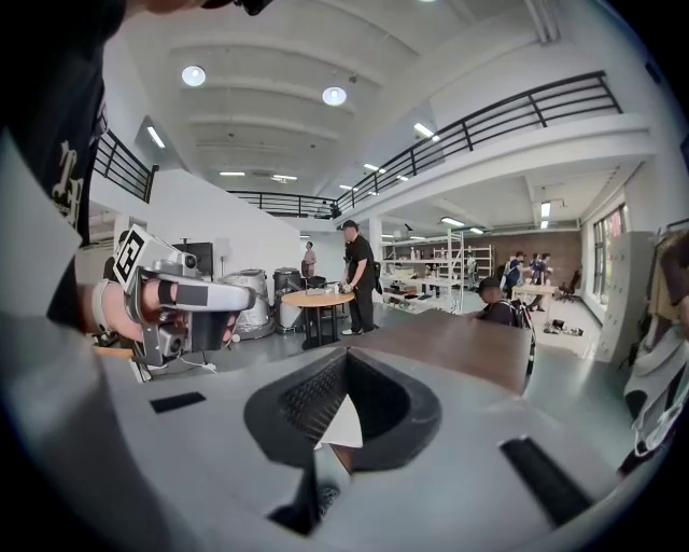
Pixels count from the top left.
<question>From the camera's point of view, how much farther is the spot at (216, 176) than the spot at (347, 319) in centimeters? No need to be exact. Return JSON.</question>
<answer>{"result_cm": 206}</answer>
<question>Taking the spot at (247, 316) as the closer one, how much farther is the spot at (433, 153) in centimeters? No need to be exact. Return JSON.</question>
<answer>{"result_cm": 43}</answer>
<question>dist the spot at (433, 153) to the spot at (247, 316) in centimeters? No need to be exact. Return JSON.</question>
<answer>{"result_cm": 446}</answer>
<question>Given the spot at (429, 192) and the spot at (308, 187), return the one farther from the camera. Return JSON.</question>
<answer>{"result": "spot at (308, 187)"}</answer>
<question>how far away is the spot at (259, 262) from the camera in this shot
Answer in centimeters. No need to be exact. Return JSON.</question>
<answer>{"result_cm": 351}</answer>
